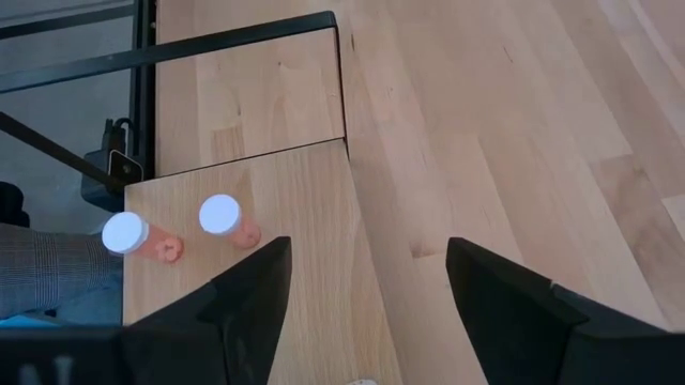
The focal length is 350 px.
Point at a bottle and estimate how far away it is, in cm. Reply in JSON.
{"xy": [225, 222], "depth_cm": 22.1}
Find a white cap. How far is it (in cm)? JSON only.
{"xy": [126, 229], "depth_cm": 22.2}
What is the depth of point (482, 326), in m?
0.086
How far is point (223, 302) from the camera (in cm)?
6.3
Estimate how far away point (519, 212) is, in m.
0.320
